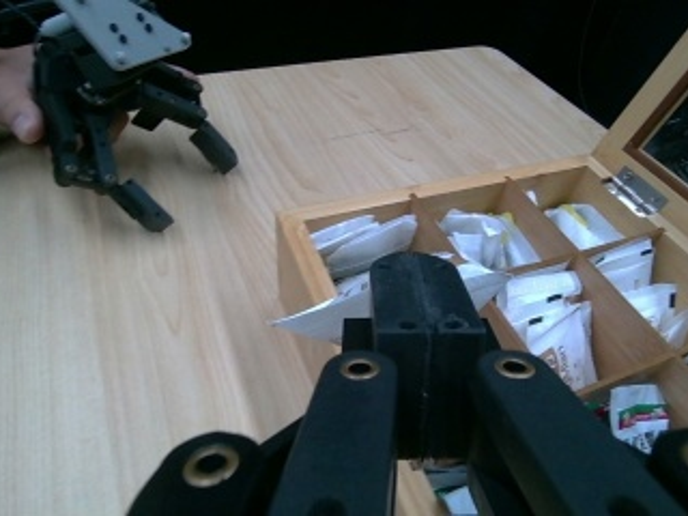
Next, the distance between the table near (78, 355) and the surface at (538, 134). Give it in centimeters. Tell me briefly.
Measured in 3D, the distance from the table near (78, 355) to the surface at (538, 134) is 45.0 centimeters.
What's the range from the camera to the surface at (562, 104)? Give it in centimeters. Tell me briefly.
In camera coordinates, the surface at (562, 104) has a depth of 53.0 centimeters.
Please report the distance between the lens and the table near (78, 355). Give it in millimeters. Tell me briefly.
The camera sees the table near (78, 355) at a depth of 275 millimeters.
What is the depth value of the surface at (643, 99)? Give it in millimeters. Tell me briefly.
Looking through the camera, the surface at (643, 99) is about 295 millimeters away.
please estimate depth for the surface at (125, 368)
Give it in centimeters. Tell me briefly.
Along the camera's viewing axis, the surface at (125, 368) is 27.1 centimeters out.
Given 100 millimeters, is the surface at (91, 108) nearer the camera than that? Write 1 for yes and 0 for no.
0
